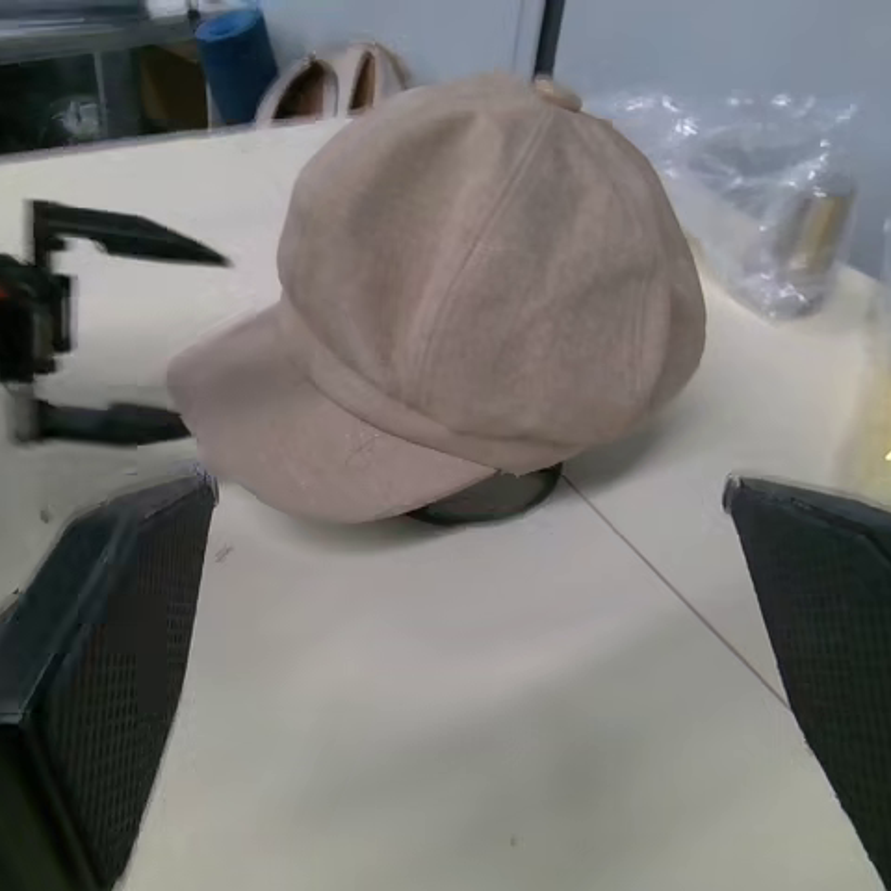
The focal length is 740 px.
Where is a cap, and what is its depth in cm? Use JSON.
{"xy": [489, 310], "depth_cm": 29.0}
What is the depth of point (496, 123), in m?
0.292
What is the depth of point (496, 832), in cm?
26.3
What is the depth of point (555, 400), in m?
0.306
